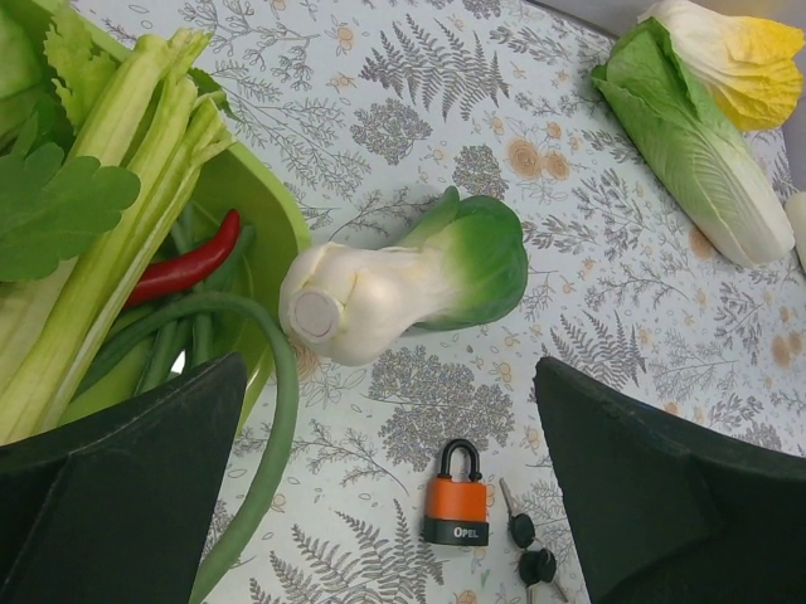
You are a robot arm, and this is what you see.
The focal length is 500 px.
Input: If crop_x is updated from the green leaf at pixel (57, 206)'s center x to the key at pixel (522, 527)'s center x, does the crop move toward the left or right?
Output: right
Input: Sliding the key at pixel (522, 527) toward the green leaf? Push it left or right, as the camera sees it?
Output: left
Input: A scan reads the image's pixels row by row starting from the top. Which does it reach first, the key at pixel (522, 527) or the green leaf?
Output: the green leaf
